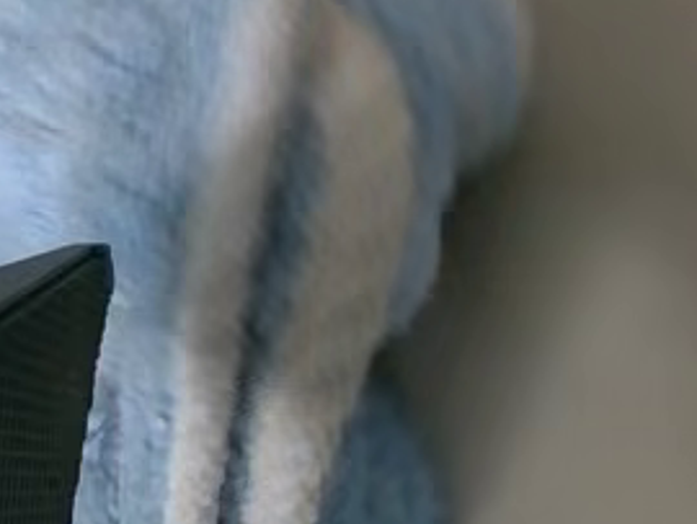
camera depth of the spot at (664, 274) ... 0.113 m
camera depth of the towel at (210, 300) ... 0.097 m
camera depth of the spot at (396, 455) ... 0.131 m
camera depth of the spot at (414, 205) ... 0.108 m
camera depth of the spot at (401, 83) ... 0.103 m
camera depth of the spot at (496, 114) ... 0.127 m
